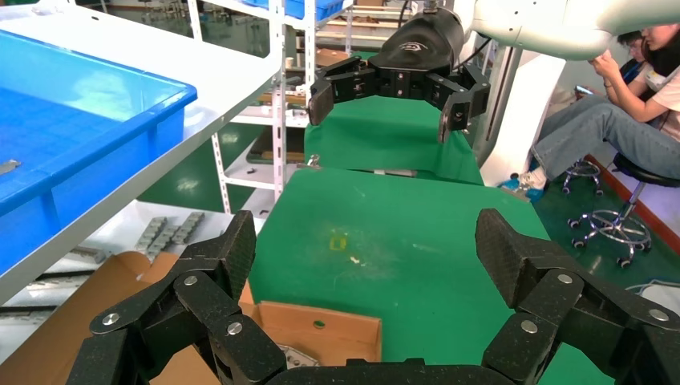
Question: Does the gap between the lens and the spot at pixel column 433, row 292 exceed 30 cm?
Answer: Yes

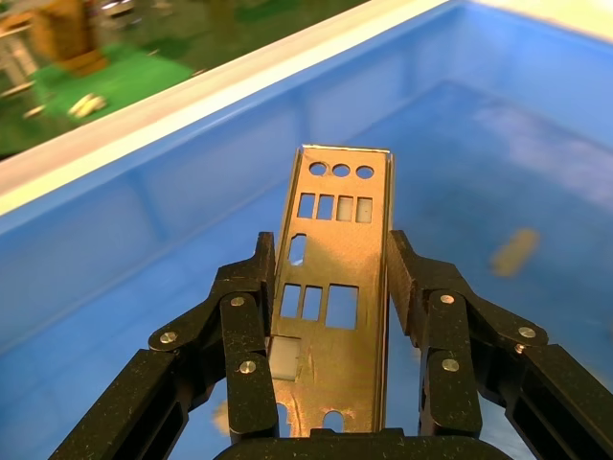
Question: Does the gap between the lens and the spot at pixel column 83, row 324 exceed 50 cm?
Answer: No

